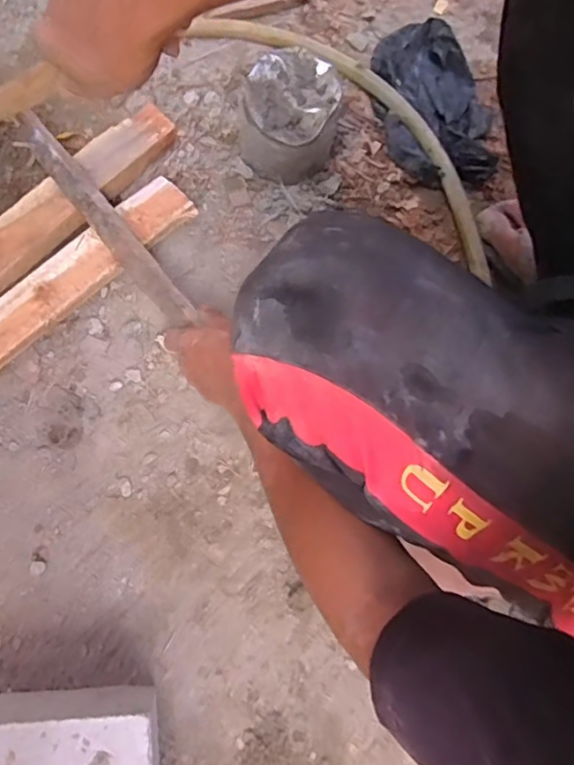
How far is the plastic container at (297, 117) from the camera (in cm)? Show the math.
Edge pixels: (290, 49), (290, 185)
True size ≈ 16.1 cm
Size in the image = 185 − 49 = 136 px
Focal length ≈ 580 px
Depth = focal length × true size / size in the image = 580 × 16.1 / 136 = 68.7 cm
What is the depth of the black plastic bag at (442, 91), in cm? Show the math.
Edge pixels: (417, 22), (475, 187)
True size ≈ 21.5 cm
Size in the image = √((475 − 417)² + (187 − 22)²) = 175 px
Depth = focal length × true size / size in the image = 580 × 21.5 / 175 = 71.3 cm
